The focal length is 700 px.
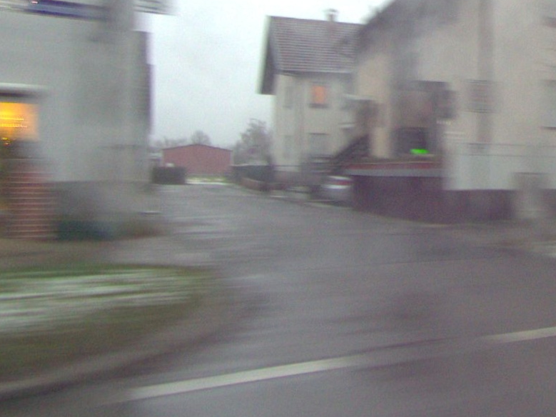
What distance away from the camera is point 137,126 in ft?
48.7

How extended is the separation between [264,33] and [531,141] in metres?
32.7

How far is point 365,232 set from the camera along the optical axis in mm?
12248

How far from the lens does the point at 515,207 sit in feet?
49.7

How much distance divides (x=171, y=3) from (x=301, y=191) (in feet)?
46.9

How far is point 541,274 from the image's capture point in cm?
854

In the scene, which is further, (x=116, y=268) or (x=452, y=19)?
(x=452, y=19)

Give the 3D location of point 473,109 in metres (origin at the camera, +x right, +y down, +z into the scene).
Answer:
(4.16, -2.03, 14.56)

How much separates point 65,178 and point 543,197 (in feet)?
32.8

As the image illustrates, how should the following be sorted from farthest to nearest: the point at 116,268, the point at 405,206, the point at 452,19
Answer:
the point at 452,19 > the point at 405,206 > the point at 116,268

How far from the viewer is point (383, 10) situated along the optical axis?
88.0 feet

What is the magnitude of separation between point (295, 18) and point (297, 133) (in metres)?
8.21

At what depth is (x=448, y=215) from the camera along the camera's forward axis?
1482 cm

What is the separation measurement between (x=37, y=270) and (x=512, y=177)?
35.2ft

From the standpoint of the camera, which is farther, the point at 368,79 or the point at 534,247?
the point at 368,79

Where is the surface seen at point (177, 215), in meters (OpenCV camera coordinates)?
(-2.15, 0.12, 16.69)

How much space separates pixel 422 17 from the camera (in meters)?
23.7

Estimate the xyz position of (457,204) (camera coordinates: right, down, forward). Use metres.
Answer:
(3.86, -0.06, 14.85)

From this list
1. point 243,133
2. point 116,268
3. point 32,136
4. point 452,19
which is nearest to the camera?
point 116,268

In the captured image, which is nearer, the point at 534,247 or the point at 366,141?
the point at 534,247

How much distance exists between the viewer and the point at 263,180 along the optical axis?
39.0 m

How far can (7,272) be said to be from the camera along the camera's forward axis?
7872 millimetres

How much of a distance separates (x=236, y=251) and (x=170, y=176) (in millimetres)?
58902
